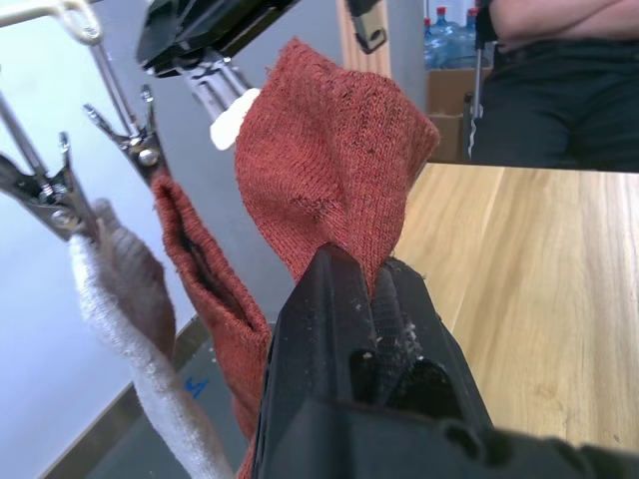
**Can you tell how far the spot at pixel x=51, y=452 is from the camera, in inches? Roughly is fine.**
31 inches

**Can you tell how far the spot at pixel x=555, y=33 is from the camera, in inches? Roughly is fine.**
34 inches

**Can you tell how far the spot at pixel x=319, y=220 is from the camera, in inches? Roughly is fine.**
4 inches

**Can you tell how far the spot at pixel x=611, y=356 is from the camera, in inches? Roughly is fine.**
10 inches

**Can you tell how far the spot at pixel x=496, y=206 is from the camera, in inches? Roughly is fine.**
16 inches

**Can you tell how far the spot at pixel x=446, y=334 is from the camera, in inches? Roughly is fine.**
3 inches

